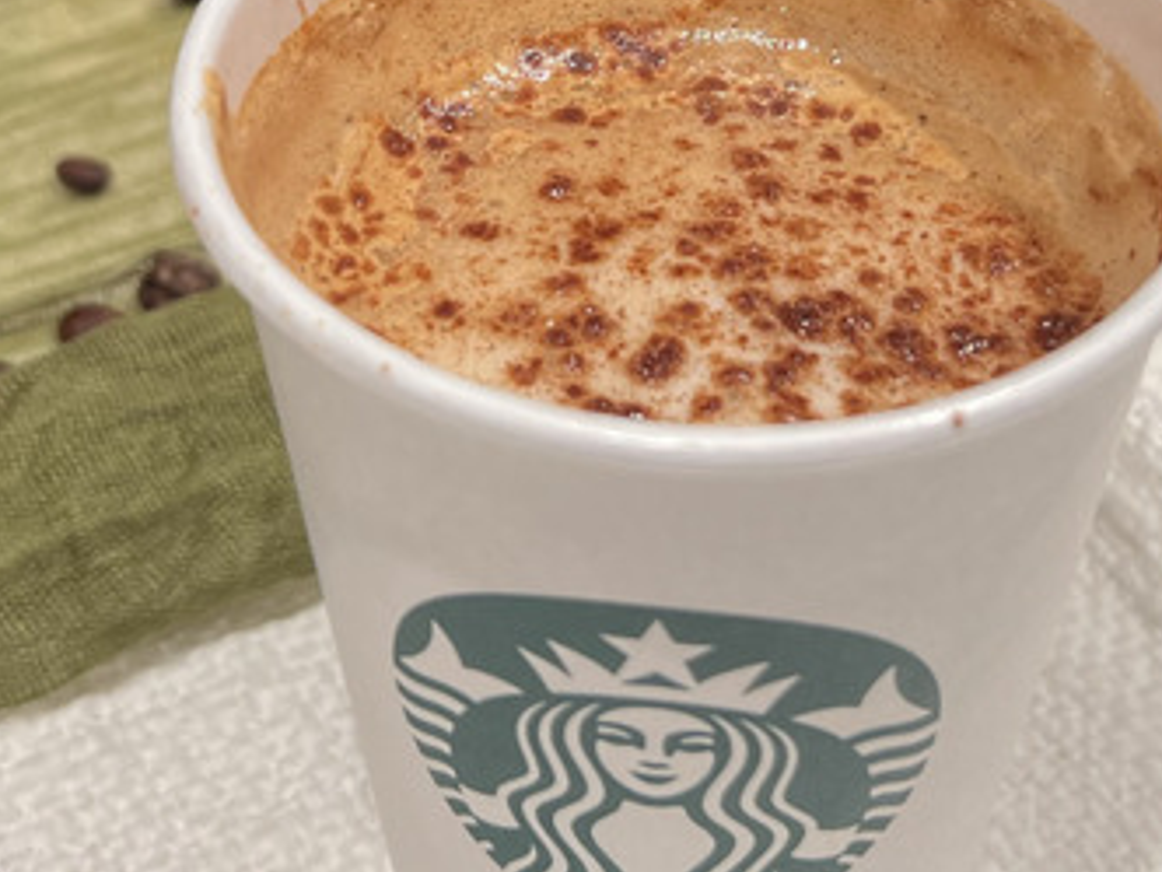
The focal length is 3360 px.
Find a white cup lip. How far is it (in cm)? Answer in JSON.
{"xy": [684, 436], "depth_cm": 22.9}
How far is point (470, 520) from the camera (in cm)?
24.1
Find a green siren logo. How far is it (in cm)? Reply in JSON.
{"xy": [659, 751], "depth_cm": 25.2}
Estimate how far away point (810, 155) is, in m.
0.290
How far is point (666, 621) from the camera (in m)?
0.242
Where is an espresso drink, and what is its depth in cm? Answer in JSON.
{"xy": [705, 159], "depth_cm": 28.7}
